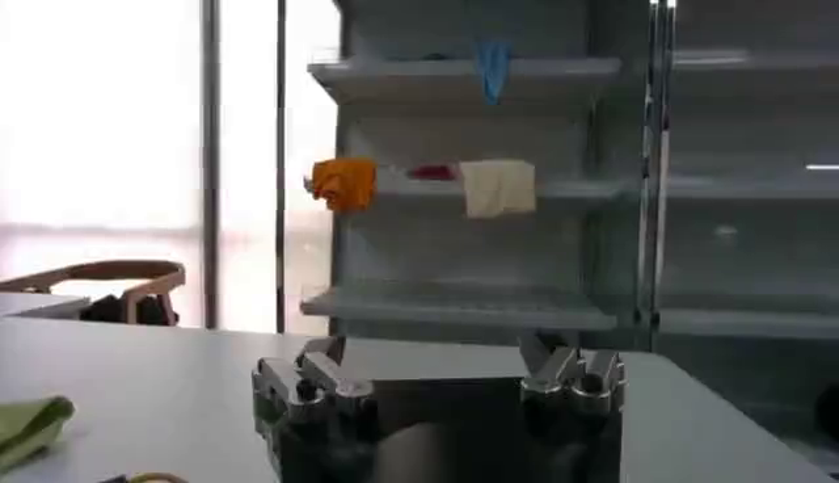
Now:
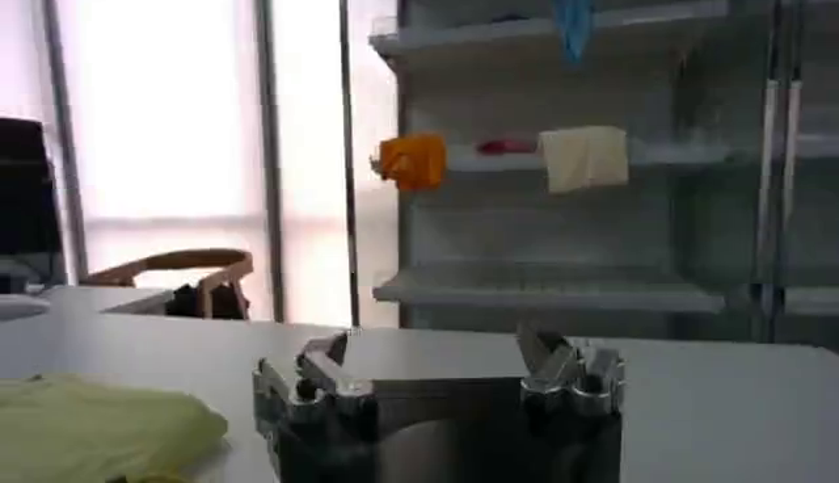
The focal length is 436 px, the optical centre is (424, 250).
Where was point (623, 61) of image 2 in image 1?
[540, 103]
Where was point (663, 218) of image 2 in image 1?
[574, 245]
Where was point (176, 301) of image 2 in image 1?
[96, 310]
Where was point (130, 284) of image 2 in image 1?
[45, 291]
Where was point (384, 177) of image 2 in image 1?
[316, 197]
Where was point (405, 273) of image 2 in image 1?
[336, 289]
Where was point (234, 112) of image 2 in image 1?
[173, 123]
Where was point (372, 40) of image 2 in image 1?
[312, 67]
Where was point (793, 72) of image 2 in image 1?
[663, 126]
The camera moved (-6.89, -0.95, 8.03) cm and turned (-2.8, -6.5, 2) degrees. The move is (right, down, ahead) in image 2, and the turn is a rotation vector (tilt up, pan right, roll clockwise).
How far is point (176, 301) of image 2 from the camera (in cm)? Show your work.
Same point in image 1: (96, 310)
Lens distortion: small
Without the rotation = (96, 310) rotated by (2.8, 6.5, -2) degrees = (171, 295)
Parallax in y = 295 − 301 = -6 px, too small to triangulate
Depth ≈ 162.6 cm
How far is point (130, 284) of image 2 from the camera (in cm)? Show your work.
Same point in image 1: (45, 291)
Lens distortion: small
Without the rotation = (45, 291) rotated by (2.8, 6.5, -2) degrees = (127, 278)
Parallax in y = 278 − 284 = -6 px, too small to triangulate
Depth ≈ 178.7 cm
